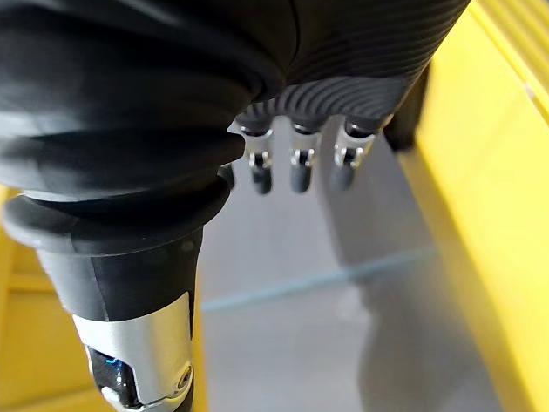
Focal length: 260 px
What distance separates the surface at (79, 293) from the surface at (389, 79)?
Answer:
The estimated distance from the surface at (389, 79) to the surface at (79, 293) is 113 millimetres.
What distance separates the surface at (133, 302) from the surface at (279, 92)?
Answer:
The estimated distance from the surface at (279, 92) to the surface at (133, 302) is 73 millimetres.
What distance separates the surface at (441, 10) from the surface at (337, 111)?
Answer:
The estimated distance from the surface at (337, 111) to the surface at (441, 10) is 39 millimetres.
Checking: how far is the surface at (389, 79) from my camera right now?
Answer:
The depth of the surface at (389, 79) is 88 millimetres.
Depth to the surface at (133, 302), please.
Answer:
The distance between the lens and the surface at (133, 302) is 75 millimetres.
Estimate how far from the lens the surface at (205, 118) is.
Answer:
Seen from the camera, the surface at (205, 118) lies at a depth of 61 millimetres.
